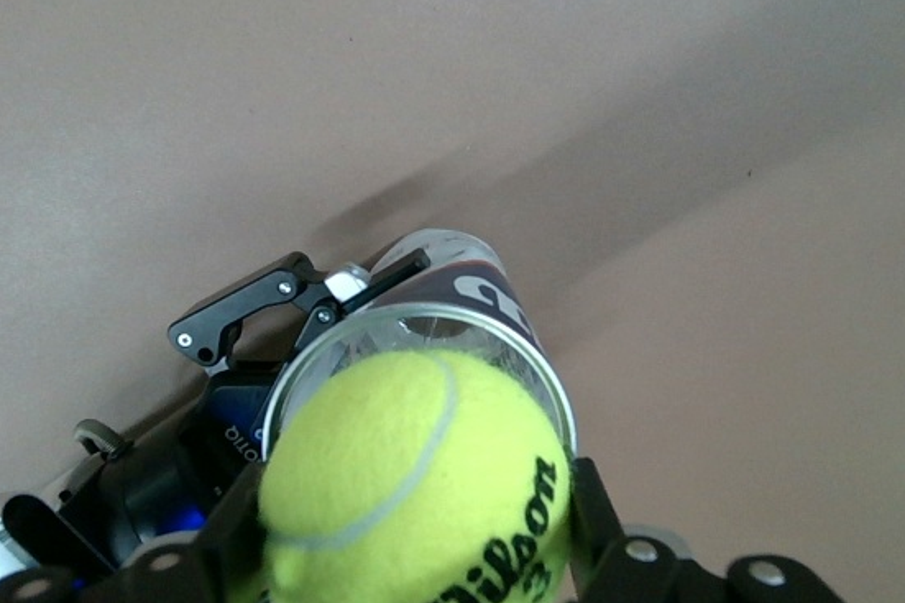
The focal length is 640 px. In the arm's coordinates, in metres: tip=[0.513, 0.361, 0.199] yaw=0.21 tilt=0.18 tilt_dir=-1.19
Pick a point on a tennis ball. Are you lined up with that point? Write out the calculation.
Tennis ball: pixel (414, 490)
Spot straight below the gripper: (428, 254)
Error right in the picture ≈ 0.001 m
Error up in the picture ≈ 0.028 m (measured parallel to the ground, though from here the point appears below the landing spot)
Picture right, in the arm's axes = (cos(yaw), sin(yaw)) = (cos(0.21), sin(0.21)) = (0.978, 0.208)
Picture up, in the arm's axes = (-sin(yaw), cos(yaw)) = (-0.208, 0.978)
Move = error right × picture right + error up × picture up = 0.001 × (0.978, 0.208) + 0.028 × (-0.208, 0.978) = (-0.005, 0.028) m
Target = tip + move = (0.513, 0.361) + (-0.005, 0.028) = (0.508, 0.389) m
Distance to move = √((-0.005)² + 0.028²) = 0.028 m
Lined up (within 0.02 m)? 0.028 ≥ 0.02, so no
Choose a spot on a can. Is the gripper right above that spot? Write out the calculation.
Can: pixel (462, 306)
Spot straight below the gripper: (428, 254)
Error right in the picture ≈ 0.012 m
Error up in the picture ≈ 0.040 m (measured parallel to the ground, though from here the point appears below the landing spot)
Picture right, in the arm's axes = (cos(yaw), sin(yaw)) = (cos(0.21), sin(0.21)) = (0.978, 0.208)
Picture up, in the arm's axes = (-sin(yaw), cos(yaw)) = (-0.208, 0.978)
Move = error right × picture right + error up × picture up = 0.012 × (0.978, 0.208) + 0.040 × (-0.208, 0.978) = (0.003, 0.042) m
Target = tip + move = (0.513, 0.361) + (0.003, 0.042) = (0.516, 0.403) m
Distance to move = √(0.003² + 0.042²) = 0.042 m
Lined up (within 0.02 m)? 0.042 ≥ 0.02, so no
